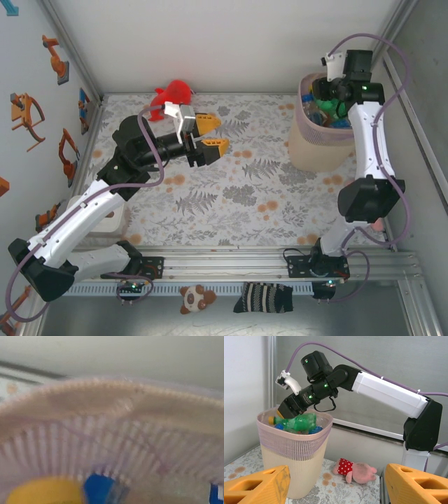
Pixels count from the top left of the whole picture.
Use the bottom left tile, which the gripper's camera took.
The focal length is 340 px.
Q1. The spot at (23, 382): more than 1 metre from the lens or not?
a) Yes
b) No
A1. b) No

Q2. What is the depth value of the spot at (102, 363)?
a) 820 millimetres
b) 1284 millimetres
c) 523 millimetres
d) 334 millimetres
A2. c) 523 millimetres

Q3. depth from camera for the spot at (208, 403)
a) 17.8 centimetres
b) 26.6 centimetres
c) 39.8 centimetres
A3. a) 17.8 centimetres

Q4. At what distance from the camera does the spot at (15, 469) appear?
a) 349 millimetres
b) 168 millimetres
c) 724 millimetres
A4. b) 168 millimetres

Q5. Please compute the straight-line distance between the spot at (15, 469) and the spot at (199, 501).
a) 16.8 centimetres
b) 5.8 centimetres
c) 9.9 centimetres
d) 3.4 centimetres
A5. c) 9.9 centimetres

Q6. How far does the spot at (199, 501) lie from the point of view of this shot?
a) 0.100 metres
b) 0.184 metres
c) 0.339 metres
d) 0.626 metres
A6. b) 0.184 metres

